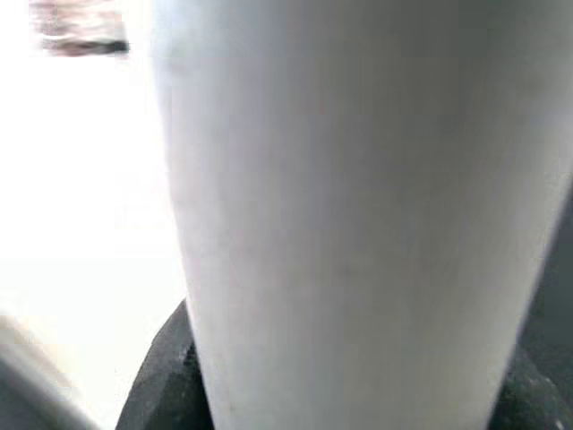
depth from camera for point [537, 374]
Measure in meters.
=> Around 0.063 m.
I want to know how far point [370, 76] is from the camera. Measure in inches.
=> Around 1.6 in.
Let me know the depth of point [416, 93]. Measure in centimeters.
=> Around 4.0 cm.
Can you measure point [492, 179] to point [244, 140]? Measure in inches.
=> Around 1.3 in.
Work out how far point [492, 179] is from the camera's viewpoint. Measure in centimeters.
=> Around 4.6 cm.
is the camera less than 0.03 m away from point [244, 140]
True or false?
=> False.
